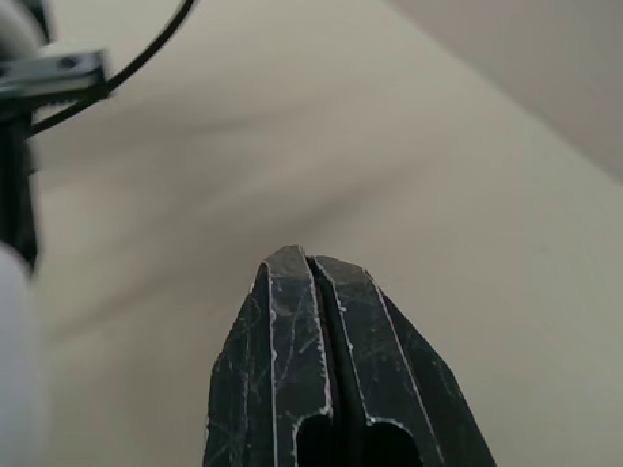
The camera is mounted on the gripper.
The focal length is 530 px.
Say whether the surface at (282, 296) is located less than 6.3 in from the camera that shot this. yes
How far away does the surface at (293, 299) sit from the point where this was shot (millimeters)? 74 mm
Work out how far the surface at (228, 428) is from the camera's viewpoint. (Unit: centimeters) 6.1 cm
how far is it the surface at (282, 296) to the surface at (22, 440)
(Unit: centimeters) 5.8 cm
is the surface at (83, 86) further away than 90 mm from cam yes
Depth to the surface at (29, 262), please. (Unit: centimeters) 12.6 cm
